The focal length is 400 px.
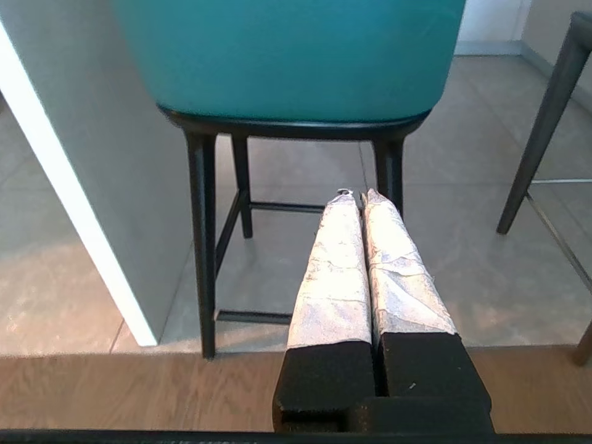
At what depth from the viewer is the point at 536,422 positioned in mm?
702

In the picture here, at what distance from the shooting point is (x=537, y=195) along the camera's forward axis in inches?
47.73

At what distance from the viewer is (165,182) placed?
2.997 feet

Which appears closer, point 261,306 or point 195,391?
point 195,391

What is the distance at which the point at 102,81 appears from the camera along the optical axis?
65.5 cm

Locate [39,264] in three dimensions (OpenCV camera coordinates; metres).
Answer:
(-0.665, 0.110, 1.080)

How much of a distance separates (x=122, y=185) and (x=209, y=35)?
0.411 metres

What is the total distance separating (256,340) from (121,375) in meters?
0.277

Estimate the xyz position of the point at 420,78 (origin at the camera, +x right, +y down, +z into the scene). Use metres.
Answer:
(0.133, -0.153, 0.415)

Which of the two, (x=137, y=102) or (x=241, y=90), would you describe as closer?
(x=241, y=90)

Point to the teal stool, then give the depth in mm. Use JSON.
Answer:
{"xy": [291, 55], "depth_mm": 397}

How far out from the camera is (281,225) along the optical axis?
116.2 cm

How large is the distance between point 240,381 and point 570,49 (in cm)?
94.5

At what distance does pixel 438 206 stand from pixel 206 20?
3.195 ft

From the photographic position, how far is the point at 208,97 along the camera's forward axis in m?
0.454

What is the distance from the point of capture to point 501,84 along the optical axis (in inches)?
73.32

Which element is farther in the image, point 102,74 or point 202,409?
point 202,409

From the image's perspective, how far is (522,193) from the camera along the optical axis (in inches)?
38.99
